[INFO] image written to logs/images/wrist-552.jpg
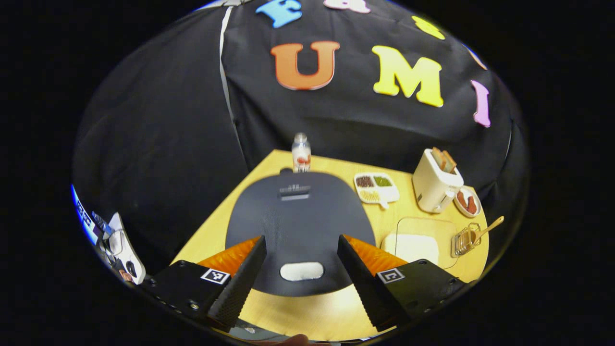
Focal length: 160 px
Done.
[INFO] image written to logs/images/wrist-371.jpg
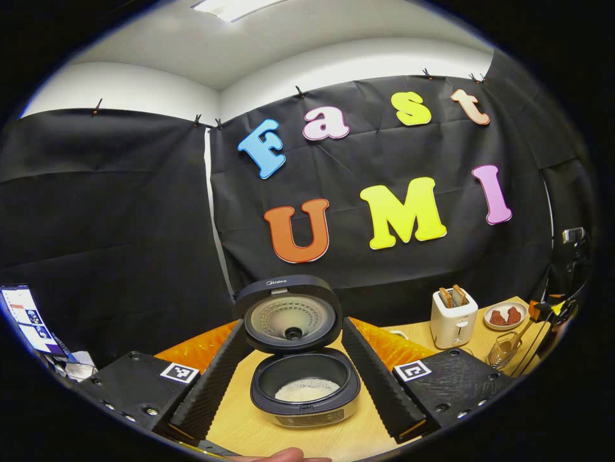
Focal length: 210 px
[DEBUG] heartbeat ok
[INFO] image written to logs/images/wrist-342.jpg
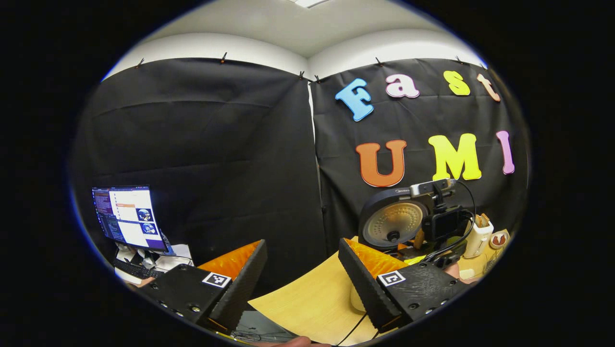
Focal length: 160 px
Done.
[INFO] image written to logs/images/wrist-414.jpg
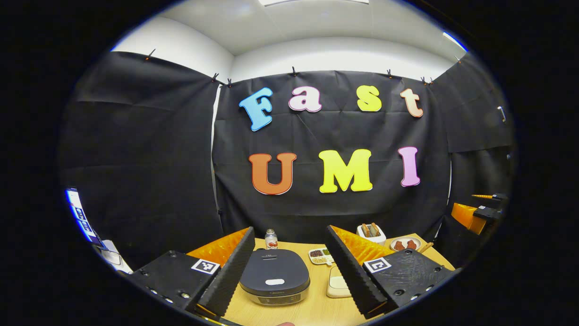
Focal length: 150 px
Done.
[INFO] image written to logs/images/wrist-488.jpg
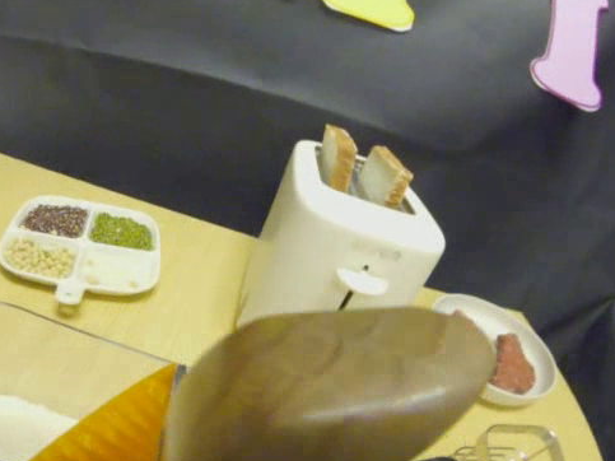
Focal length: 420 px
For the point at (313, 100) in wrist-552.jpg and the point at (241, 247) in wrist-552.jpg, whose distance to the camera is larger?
Comparing how far the point at (313, 100) in wrist-552.jpg and the point at (241, 247) in wrist-552.jpg are from the camera, the farther is the point at (313, 100) in wrist-552.jpg.
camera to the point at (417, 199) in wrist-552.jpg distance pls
The camera is separated from the point at (417, 199) in wrist-552.jpg by 39.3 cm.
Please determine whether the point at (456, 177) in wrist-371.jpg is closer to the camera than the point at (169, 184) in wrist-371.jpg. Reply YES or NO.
YES
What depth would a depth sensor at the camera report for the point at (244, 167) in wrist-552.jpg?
From the lens, the point at (244, 167) in wrist-552.jpg is about 101.7 cm away.
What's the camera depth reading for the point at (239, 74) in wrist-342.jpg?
In camera coordinates, the point at (239, 74) in wrist-342.jpg has a depth of 66.4 cm.
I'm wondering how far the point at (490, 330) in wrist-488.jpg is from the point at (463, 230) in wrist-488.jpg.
The straight-line distance between the point at (463, 230) in wrist-488.jpg and the point at (490, 330) in wrist-488.jpg is 24.8 cm.
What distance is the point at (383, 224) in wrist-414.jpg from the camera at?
The image puts the point at (383, 224) in wrist-414.jpg at a depth of 76.0 cm.
